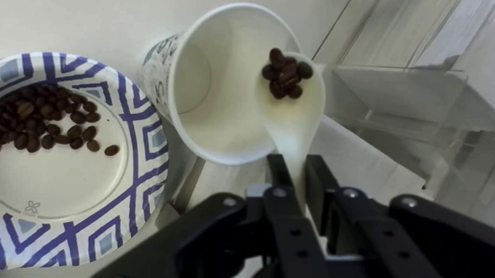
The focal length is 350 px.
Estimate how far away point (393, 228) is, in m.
0.099
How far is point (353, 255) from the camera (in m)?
0.105
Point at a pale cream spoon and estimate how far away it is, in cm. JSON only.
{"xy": [289, 134], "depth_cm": 18.8}
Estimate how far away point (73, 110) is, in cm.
25.7
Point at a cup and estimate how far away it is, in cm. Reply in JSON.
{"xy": [195, 79], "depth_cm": 29.4}
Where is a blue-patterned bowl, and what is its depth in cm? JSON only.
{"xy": [54, 184], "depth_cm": 26.4}
